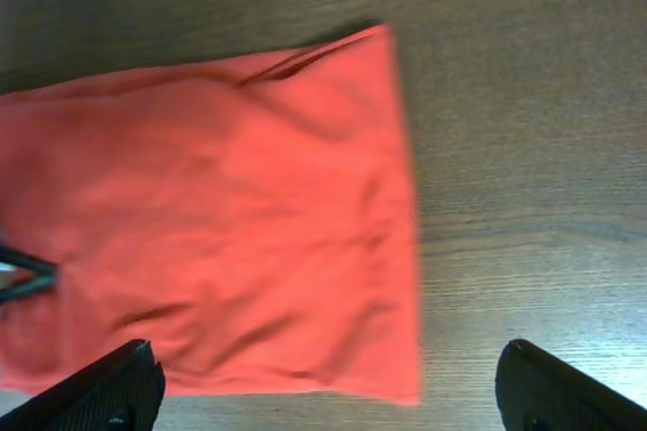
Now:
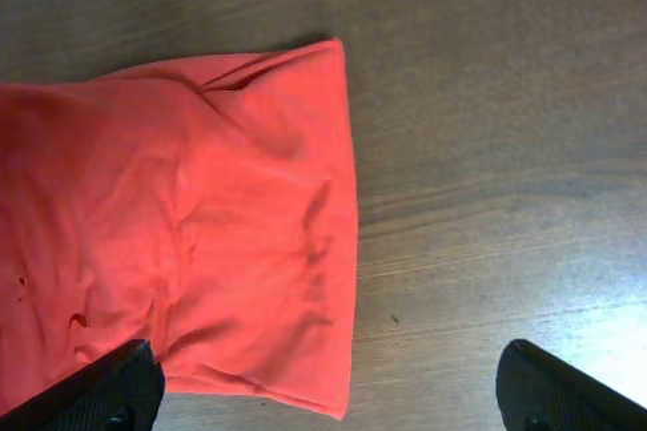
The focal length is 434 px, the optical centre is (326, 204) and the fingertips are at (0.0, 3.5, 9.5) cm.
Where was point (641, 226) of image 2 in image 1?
out of view
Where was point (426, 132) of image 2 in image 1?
[472, 159]
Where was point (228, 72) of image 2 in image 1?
[276, 65]
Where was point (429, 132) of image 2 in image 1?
[475, 160]
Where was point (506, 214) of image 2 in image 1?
[543, 250]
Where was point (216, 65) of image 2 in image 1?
[264, 60]
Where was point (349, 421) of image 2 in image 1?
out of view
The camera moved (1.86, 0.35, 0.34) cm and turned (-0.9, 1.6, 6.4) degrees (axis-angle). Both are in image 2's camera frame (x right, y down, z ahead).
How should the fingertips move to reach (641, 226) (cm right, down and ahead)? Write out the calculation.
In image 1: out of view, so can't triangulate
Depth by eye ≈ 26.9 cm
Right of the camera ≈ 19.8 cm
Down from the camera ≈ 1.4 cm
From the fingertips = (right, down, depth) - fingertips = (19.8, 1.4, 26.9) - (0.0, 3.5, 9.5) = (19.8, -2.1, 17.4) cm
Between the fingers? no
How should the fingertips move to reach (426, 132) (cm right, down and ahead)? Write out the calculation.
In image 1: (472, 159)
Lens distortion: small
Without the rotation = (472, 159) rotated by (0.9, -1.6, -6.4) degrees = (453, 137)
Parallax in x = 453 - 426 = 27 px
Pixels from centre = 453 - 326 = 127 px
Depth = (focal length · move right - pixels from centre · move ahead) / parallax = (434 · 1.86 - 127 · 0.34) / 27 = (807.24 - 43.18) / 27 = 764.06 / 27 = 28.3 cm
Right of the camera = (x - centre x) · depth / focal length = (426 - 326) · 28.3 / 434 = 6.5 cm
Down from the camera = (y - centre y) · depth / focal length = (132 - 204) · 28.3 / 434 = -4.7 cm
From the fingertips = (right, down, depth) - fingertips = (6.5, -4.7, 28.3) - (0.0, 3.5, 9.5) = (6.5, -8.2, 18.8) cm
Between the fingers? no
